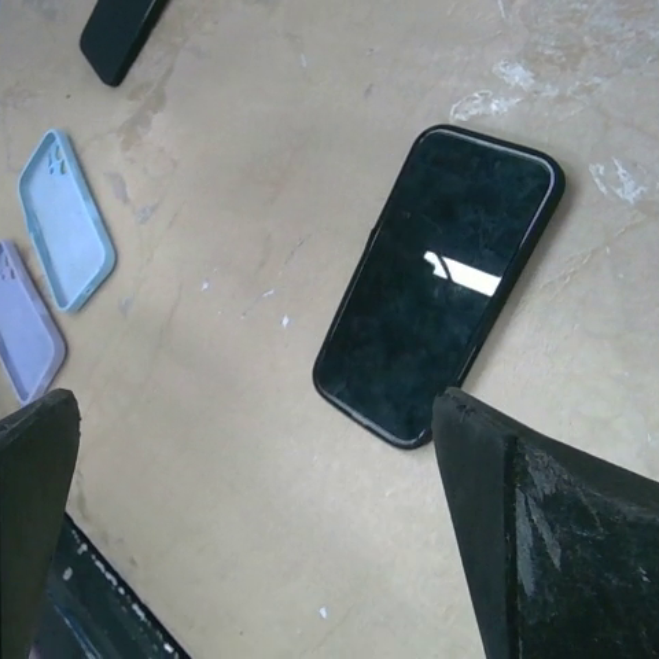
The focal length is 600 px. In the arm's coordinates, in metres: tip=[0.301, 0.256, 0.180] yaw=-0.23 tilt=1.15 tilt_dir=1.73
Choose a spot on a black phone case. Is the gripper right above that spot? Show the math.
Black phone case: at (407, 442)
Spot straight below the gripper: (490, 401)
Gap right in the image ~ -0.037 m
Gap up in the image ~ -0.020 m
Image right, in the arm's axes = (cos(yaw), sin(yaw)) = (cos(-0.23), sin(-0.23)) = (0.974, -0.228)
Image up, in the arm's axes = (-sin(yaw), cos(yaw)) = (0.228, 0.974)
Move = gap right * image right + gap up * image up = -0.037 * (0.974, -0.228) + (-0.020) * (0.228, 0.974) = (-0.041, -0.011) m
Target = tip + move = (0.301, 0.256) + (-0.041, -0.011) = (0.260, 0.245) m
Distance to move = sqrt((-0.041)**2 + (-0.011)**2) = 0.042 m
Lined up (within 0.02 m)? 0.042 >= 0.02, so no
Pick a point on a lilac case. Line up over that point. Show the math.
Lilac case: at (18, 321)
Spot straight below the gripper: (490, 401)
Gap right in the image ~ -0.414 m
Gap up in the image ~ 0.072 m
Image right, in the arm's axes = (cos(yaw), sin(yaw)) = (cos(-0.23), sin(-0.23)) = (0.974, -0.228)
Image up, in the arm's axes = (-sin(yaw), cos(yaw)) = (0.228, 0.974)
Move = gap right * image right + gap up * image up = -0.414 * (0.974, -0.228) + 0.072 * (0.228, 0.974) = (-0.387, 0.165) m
Target = tip + move = (0.301, 0.256) + (-0.387, 0.165) = (-0.086, 0.421) m
Distance to move = sqrt((-0.387)**2 + 0.165**2) = 0.421 m
Lined up already (within 0.02 m)? 0.421 >= 0.02, so no
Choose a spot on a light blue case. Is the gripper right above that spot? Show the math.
Light blue case: at (63, 218)
Spot straight below the gripper: (490, 401)
Gap right in the image ~ -0.342 m
Gap up in the image ~ 0.153 m
Image right, in the arm's axes = (cos(yaw), sin(yaw)) = (cos(-0.23), sin(-0.23)) = (0.974, -0.228)
Image up, in the arm's axes = (-sin(yaw), cos(yaw)) = (0.228, 0.974)
Move = gap right * image right + gap up * image up = -0.342 * (0.974, -0.228) + 0.153 * (0.228, 0.974) = (-0.298, 0.227) m
Target = tip + move = (0.301, 0.256) + (-0.298, 0.227) = (0.003, 0.483) m
Distance to move = sqrt((-0.298)**2 + 0.227**2) = 0.375 m
Lined up (within 0.02 m)? 0.375 >= 0.02, so no
